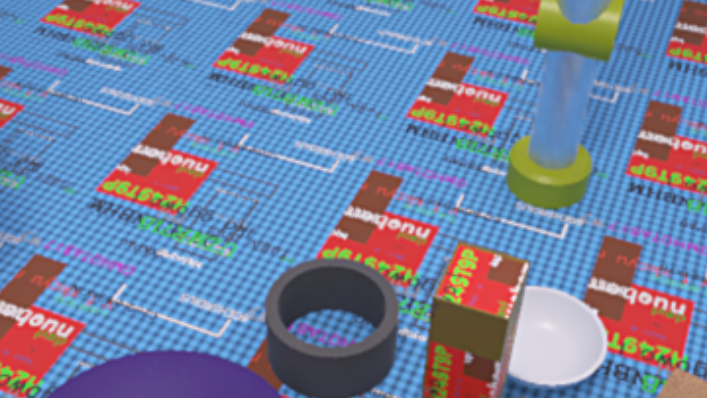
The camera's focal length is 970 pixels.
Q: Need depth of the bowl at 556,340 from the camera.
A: Approximately 71.3 centimeters
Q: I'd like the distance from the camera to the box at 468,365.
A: Approximately 52.4 centimeters
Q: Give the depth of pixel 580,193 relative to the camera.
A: Approximately 82.1 centimeters
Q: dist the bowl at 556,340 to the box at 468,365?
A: Approximately 20.8 centimeters
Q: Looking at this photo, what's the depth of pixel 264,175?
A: Approximately 85.3 centimeters
